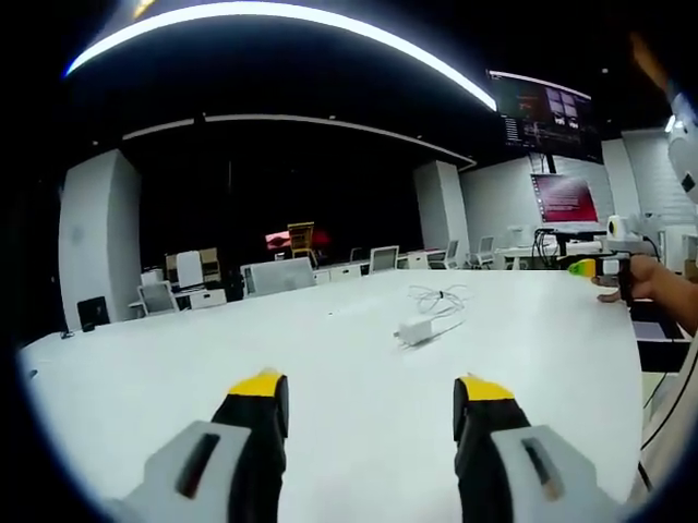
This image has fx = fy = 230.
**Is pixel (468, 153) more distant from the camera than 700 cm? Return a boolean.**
False

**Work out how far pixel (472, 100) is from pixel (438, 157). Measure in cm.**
166.8 cm.

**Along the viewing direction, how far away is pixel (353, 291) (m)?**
0.885 m.

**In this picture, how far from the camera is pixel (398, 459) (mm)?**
122 mm.

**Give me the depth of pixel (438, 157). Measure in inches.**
157.4 in.

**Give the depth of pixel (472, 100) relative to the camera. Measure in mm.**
2342 mm.

